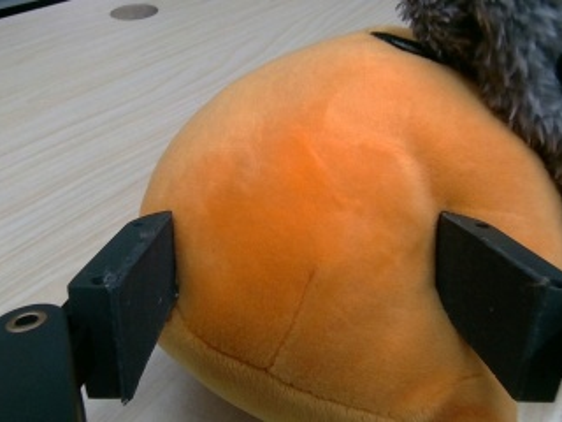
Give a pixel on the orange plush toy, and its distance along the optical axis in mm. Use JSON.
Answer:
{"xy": [320, 203], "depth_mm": 84}

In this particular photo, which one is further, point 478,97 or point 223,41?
point 223,41

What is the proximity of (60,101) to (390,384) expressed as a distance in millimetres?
285

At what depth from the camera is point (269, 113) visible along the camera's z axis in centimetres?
9.1

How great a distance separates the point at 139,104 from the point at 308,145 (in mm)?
219

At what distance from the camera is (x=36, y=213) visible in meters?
0.194

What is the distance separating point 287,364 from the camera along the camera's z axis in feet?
0.278

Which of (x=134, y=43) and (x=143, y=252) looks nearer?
(x=143, y=252)

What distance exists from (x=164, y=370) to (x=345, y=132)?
0.111 metres

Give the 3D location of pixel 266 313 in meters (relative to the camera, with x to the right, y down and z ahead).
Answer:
(-0.003, 0.023, 0.085)

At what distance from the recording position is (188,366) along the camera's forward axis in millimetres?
94

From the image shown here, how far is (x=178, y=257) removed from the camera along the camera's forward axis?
0.095 m

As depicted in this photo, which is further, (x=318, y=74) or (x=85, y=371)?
(x=318, y=74)

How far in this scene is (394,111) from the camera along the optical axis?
0.088m

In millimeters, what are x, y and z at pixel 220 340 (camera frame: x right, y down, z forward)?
(-14, 30, 89)

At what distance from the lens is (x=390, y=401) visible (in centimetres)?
8.1

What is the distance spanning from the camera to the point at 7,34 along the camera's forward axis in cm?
34.8

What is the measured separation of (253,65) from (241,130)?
244mm
